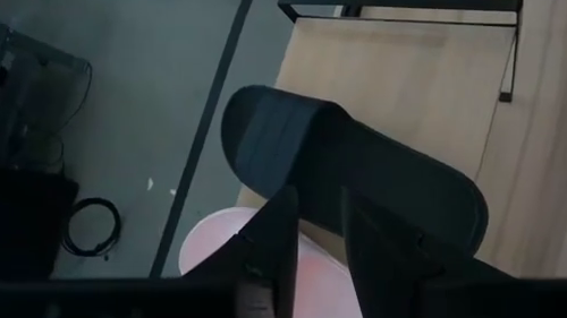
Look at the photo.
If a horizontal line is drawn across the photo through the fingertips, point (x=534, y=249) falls below it.
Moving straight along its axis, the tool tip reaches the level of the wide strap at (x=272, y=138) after 18.9 centimeters.
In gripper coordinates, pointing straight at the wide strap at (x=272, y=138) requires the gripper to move down.
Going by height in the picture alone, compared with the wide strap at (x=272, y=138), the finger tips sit lower.
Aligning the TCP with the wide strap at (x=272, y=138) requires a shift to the left.
